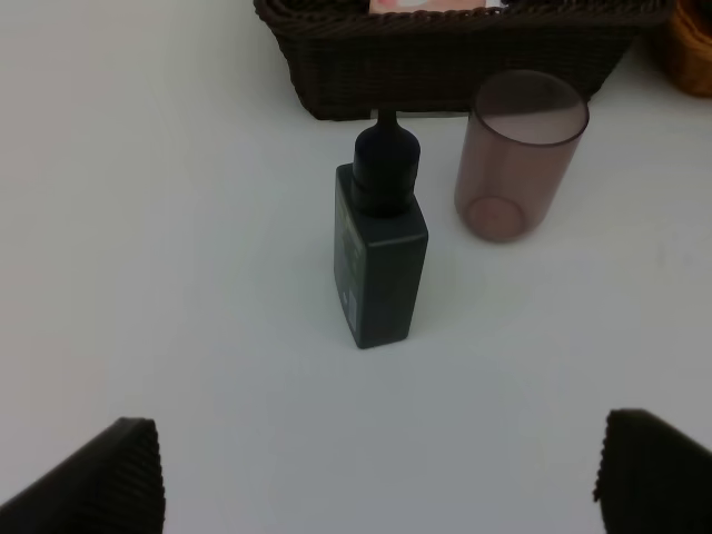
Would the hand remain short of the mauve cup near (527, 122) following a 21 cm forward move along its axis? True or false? True
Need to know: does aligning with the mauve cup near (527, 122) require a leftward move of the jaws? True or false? False
